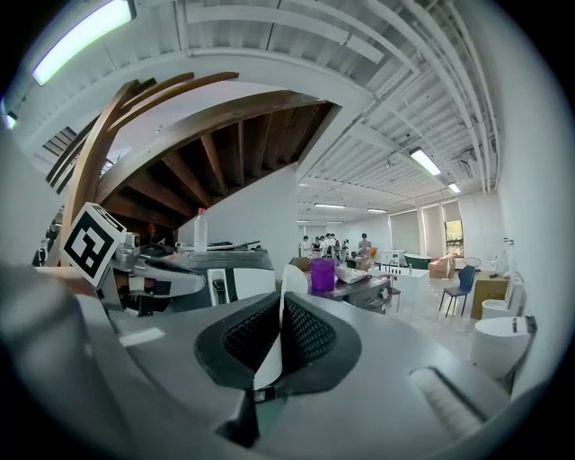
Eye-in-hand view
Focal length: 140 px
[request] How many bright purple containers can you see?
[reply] There is one bright purple container.
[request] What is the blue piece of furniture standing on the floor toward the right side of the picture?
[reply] Chair
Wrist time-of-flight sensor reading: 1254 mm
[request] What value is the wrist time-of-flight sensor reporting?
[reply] The wrist time-of-flight sensor is reporting 1254 mm.
[request] For this image, determine the depth of the spot at pixel (384,219). (in meters) Number only.
[reply] 4.66
[request] Report the depth value at the point at pixel (290,280). (in meters) Number only.
[reply] 0.13
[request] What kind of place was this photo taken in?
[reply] A large indoor workspace
